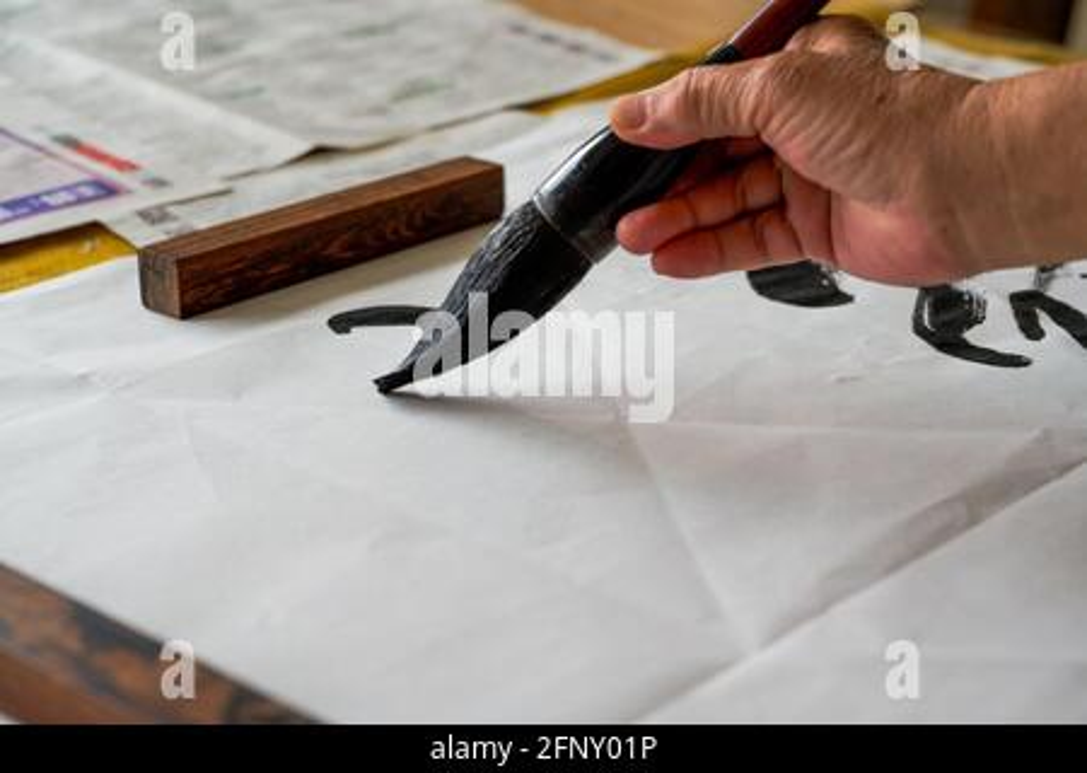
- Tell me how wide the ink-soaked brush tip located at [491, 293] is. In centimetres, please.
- 3.4 cm
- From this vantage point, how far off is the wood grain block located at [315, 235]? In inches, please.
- 43.3 in
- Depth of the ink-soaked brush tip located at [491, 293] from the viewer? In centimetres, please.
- 97.9 cm
